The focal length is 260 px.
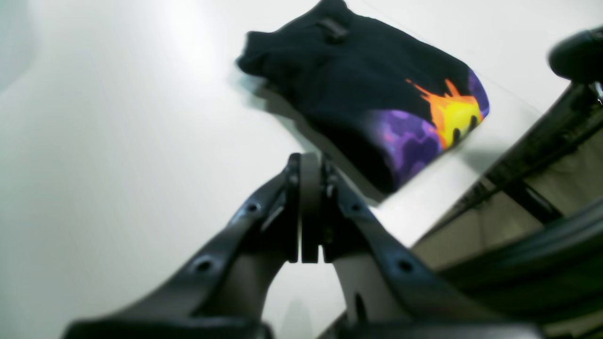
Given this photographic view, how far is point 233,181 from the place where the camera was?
0.229 metres

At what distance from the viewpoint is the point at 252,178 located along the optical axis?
0.758ft

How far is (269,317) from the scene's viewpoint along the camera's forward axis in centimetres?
18.0

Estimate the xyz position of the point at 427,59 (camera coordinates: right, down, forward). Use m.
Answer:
(0.134, -0.126, 0.284)

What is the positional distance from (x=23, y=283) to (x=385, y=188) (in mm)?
281

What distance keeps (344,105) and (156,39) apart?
0.259 meters

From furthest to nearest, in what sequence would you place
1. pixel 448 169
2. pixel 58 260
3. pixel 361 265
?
pixel 448 169 → pixel 58 260 → pixel 361 265

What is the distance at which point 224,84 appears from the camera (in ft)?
0.935

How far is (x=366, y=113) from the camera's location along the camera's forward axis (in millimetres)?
227

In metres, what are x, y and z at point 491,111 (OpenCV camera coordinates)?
(0.220, -0.072, 0.303)

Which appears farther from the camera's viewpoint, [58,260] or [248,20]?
[248,20]

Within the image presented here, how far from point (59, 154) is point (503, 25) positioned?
0.596 metres

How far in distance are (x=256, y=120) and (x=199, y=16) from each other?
0.204m

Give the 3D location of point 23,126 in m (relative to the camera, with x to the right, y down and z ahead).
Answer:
(-0.270, -0.043, 0.239)

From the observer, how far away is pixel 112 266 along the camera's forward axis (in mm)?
185

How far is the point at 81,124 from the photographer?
244mm

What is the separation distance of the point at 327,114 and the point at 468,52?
0.867ft

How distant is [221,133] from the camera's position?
0.253m

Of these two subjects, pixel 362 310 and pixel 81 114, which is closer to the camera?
pixel 362 310

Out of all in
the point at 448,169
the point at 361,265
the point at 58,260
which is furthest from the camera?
the point at 448,169

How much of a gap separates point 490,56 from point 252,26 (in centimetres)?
33.2

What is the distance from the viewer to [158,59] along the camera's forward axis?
0.983ft

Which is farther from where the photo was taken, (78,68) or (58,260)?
(78,68)
